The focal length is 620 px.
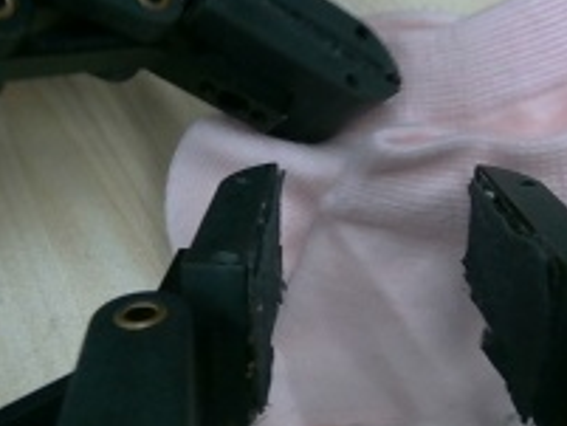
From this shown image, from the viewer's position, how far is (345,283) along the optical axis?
10.2 cm

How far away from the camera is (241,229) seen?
0.075 meters

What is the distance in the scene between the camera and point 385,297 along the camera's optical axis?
100mm

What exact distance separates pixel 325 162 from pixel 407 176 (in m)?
0.015

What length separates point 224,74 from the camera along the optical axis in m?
0.104

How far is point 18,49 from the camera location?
8.5 cm

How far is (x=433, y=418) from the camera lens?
95 millimetres

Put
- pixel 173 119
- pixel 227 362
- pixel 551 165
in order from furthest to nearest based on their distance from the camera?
pixel 173 119 → pixel 551 165 → pixel 227 362

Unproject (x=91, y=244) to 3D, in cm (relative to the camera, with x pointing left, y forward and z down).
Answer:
(4.1, 13.4, 0.6)

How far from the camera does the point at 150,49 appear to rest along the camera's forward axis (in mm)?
95

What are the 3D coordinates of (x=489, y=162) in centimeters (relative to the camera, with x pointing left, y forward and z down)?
(-3.2, 9.4, -0.8)

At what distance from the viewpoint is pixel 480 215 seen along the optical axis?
0.279 ft

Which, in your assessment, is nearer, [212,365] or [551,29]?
[212,365]

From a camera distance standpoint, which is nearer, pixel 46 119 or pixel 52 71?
pixel 52 71

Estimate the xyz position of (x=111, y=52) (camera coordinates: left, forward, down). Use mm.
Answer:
(26, 93, -24)

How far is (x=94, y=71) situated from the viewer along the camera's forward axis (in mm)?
97

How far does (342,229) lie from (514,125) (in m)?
0.035

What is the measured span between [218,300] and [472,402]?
4.9 centimetres

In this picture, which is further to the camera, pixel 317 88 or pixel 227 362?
pixel 317 88

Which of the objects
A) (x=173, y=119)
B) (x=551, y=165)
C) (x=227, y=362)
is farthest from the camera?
(x=173, y=119)

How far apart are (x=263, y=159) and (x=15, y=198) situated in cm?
6.5

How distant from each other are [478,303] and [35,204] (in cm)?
9.9

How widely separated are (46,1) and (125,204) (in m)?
0.058
